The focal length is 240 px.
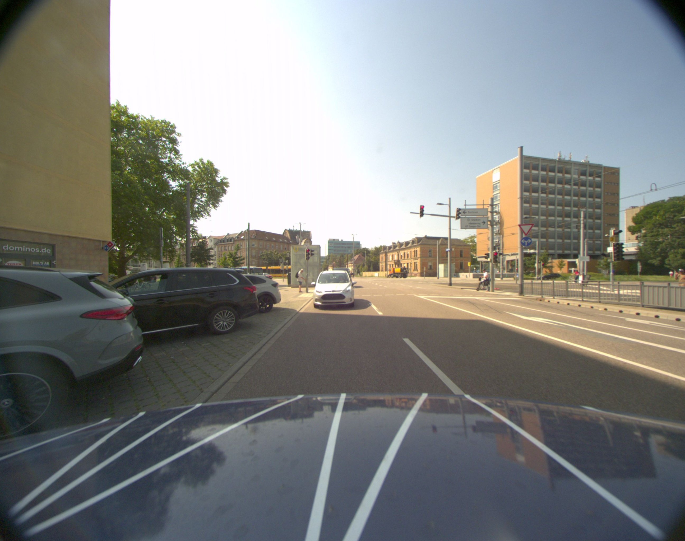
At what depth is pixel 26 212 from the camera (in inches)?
404

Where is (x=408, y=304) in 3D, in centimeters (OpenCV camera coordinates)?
(305, 145, 1134)

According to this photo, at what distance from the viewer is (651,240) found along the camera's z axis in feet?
209

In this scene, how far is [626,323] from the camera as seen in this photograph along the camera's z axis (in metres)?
7.41

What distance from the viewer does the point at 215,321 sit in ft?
18.9

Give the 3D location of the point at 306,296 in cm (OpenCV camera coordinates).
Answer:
(-247, 155, 1583)

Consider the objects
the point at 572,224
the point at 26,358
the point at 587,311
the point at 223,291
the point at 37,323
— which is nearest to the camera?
the point at 26,358

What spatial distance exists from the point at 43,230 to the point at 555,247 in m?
107

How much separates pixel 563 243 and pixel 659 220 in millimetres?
21791

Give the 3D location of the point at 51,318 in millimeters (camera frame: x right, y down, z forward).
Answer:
(-2984, 467, 2452)

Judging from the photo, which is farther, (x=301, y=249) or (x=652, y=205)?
(x=652, y=205)

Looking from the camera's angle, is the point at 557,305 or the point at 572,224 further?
the point at 572,224

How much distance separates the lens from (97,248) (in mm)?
13383

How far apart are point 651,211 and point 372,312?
92.9 meters

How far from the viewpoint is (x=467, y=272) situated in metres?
68.0

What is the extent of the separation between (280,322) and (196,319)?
288 cm

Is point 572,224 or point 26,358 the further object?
point 572,224

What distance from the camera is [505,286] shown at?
1040 inches

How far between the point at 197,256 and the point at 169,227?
12.8ft

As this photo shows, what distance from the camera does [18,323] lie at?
7.40ft

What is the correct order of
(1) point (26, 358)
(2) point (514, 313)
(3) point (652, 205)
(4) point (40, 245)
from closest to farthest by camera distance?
(1) point (26, 358)
(2) point (514, 313)
(4) point (40, 245)
(3) point (652, 205)

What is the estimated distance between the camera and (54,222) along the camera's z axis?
37.0ft

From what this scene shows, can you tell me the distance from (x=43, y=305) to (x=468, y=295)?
17.1 meters
